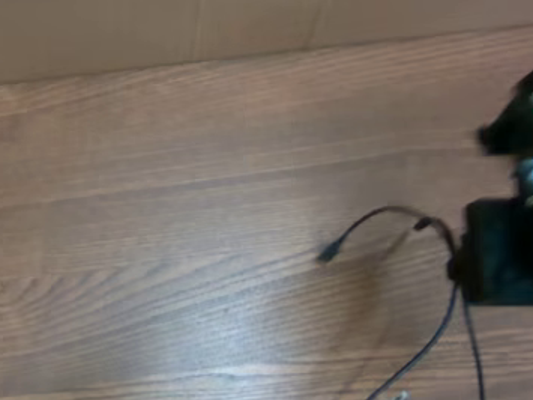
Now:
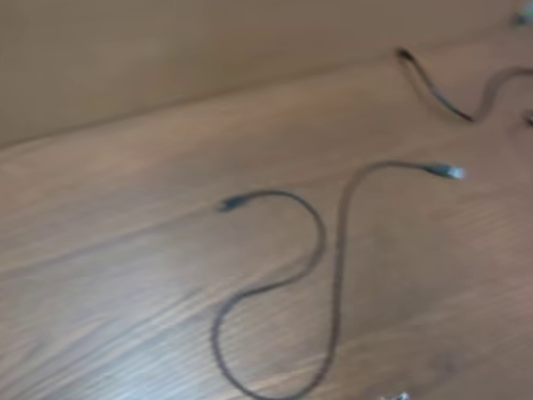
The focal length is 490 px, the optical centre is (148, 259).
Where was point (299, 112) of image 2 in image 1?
[485, 72]
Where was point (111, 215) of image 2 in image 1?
[255, 152]
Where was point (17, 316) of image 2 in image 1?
[146, 233]
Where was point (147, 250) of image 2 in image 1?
[285, 193]
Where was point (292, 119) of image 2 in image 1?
[474, 79]
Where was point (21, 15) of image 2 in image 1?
out of view
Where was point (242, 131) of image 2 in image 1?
[413, 85]
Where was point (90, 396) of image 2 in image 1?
[203, 323]
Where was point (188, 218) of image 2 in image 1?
[334, 169]
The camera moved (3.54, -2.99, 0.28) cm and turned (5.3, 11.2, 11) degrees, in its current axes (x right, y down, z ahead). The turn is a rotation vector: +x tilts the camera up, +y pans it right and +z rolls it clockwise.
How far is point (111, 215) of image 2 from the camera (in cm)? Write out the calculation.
Same point in image 1: (255, 152)
Lens distortion: small
Corrected for the turn = (255, 152) rotated by (-5.3, -11.2, -11) degrees = (140, 191)
Disparity in x = 140 − 111 = 29 px
Pixels from centre = 140 − 148 = -8 px
Depth = (focal length × move right − pixels from centre × move ahead) / disparity = (490 × 3.54 − (-8) × 0.28) / 29 = (1734.6 − (-2.24)) / 29 = 1736.84 / 29 = 59.9 cm
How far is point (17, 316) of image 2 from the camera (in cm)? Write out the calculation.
Same point in image 1: (146, 233)
Lens distortion: small
Corrected for the turn = (146, 233) rotated by (-5.3, -11.2, -11) degrees = (49, 288)
Disparity in x = 49 − 17 = 32 px
Pixels from centre = 49 − 148 = -99 px
Depth = (focal length × move right − pixels from centre × move ahead) / disparity = (490 × 3.54 − (-99) × 0.28) / 32 = (1734.6 − (-27.72)) / 32 = 1762.32 / 32 = 55.1 cm
